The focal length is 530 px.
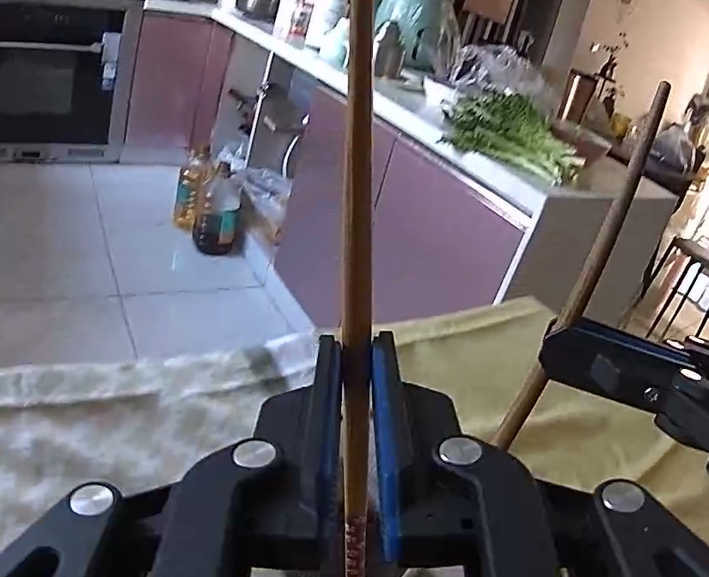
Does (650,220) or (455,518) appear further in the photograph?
(650,220)

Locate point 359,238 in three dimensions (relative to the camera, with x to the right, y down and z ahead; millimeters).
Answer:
(1, -11, 116)

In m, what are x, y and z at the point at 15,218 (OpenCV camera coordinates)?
(-1.281, -0.221, 1.691)

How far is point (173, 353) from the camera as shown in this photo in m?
1.445

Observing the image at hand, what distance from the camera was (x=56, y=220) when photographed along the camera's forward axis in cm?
176.9

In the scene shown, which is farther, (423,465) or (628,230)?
(628,230)

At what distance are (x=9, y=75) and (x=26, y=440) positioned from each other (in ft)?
7.014

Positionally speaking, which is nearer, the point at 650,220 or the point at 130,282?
the point at 650,220

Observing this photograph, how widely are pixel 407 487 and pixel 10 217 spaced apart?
208.1 centimetres

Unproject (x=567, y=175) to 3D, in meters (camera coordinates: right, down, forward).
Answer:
(0.395, -0.199, 0.906)

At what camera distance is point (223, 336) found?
5.182 feet

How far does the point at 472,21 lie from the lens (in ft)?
11.154

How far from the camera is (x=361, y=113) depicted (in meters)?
0.112

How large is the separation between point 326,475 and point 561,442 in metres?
0.442

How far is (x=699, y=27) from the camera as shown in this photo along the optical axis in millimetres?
4847

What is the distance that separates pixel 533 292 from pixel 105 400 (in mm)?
800

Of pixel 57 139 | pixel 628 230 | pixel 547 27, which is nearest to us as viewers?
pixel 628 230

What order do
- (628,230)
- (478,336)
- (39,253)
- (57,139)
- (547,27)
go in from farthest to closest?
(547,27)
(57,139)
(39,253)
(628,230)
(478,336)

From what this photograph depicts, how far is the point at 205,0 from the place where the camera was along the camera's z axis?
2.215 meters

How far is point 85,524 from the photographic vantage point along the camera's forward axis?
0.064 metres

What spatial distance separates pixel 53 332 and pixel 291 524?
1533 mm

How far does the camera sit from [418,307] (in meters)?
1.126

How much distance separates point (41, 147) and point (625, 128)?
2.976 m
